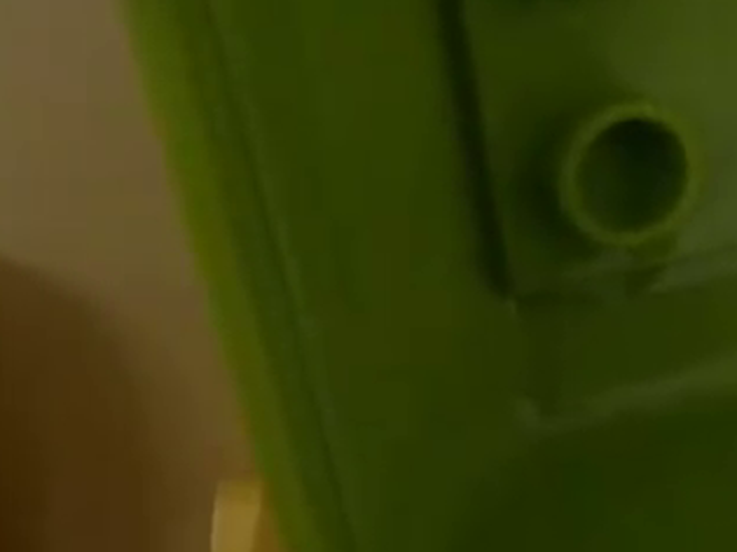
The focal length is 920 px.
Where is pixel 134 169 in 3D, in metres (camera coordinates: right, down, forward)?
(-0.022, -0.010, 0.086)

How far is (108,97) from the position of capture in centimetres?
8.4

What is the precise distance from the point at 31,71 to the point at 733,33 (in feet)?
0.191

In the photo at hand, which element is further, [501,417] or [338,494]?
[501,417]

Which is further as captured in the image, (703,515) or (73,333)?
(73,333)

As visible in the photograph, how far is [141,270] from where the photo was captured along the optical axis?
0.089 metres

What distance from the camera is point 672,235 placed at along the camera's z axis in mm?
70

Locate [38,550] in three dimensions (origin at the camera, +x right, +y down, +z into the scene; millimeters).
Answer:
(-36, 30, 96)

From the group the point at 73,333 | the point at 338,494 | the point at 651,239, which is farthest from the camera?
the point at 73,333

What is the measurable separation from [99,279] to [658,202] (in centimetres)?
5.2

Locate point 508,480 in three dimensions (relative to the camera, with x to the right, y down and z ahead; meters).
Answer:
(0.010, 0.015, 0.068)

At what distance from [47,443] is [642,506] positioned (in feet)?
0.197

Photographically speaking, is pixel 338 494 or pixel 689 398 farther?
pixel 689 398

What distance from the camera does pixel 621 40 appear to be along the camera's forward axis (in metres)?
0.067

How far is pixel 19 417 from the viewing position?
91 mm

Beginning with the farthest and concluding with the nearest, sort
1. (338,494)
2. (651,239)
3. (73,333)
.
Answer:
(73,333) > (651,239) > (338,494)

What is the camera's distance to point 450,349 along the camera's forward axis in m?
0.066

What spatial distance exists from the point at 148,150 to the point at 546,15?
0.039 metres

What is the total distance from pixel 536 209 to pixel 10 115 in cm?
4.9

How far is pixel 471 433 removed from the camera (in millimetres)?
67

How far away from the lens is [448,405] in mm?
65

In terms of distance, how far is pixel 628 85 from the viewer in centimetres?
6.7
